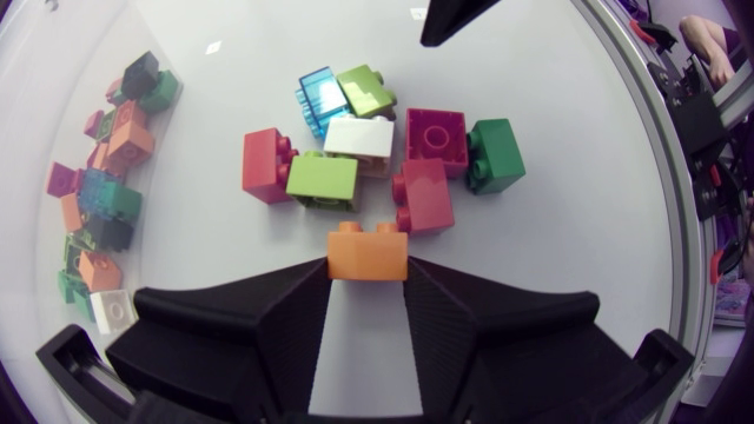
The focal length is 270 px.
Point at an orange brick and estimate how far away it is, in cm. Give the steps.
Position in the image: (368, 254)
Edge pixels: (328, 250), (407, 250)
Size in pixels = 407 − 328 = 79 px
Actual size ≈ 3.2 cm
Depth = focal length × actual size / size in pixels = 270 × 3.2 / 79 = 10.9 cm
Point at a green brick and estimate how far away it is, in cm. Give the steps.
Position in the image: (321, 186)
Edge pixels: (288, 177), (355, 184)
Size in pixels = √((355 − 288)² + (184 − 177)²) = 67 px
Actual size ≈ 3.1 cm
Depth = focal length × actual size / size in pixels = 270 × 3.1 / 67 = 12.5 cm
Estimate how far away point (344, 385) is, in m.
0.119
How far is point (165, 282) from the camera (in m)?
0.142
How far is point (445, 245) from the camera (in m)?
0.138
